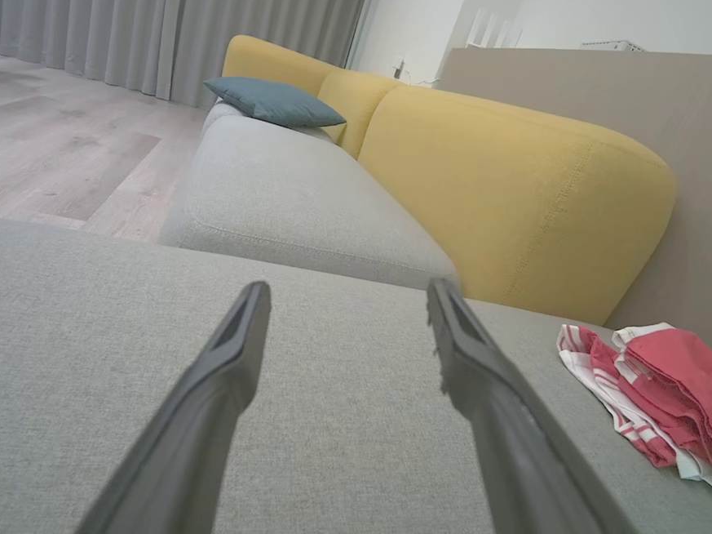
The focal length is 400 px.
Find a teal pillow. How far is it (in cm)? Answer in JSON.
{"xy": [271, 102], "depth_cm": 164.2}
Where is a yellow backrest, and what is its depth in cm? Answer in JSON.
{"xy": [540, 196], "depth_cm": 72.1}
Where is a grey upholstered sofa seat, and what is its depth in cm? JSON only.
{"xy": [279, 202], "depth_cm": 73.6}
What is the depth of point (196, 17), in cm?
317.3
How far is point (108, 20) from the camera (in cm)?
302.8
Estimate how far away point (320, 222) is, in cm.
72.8
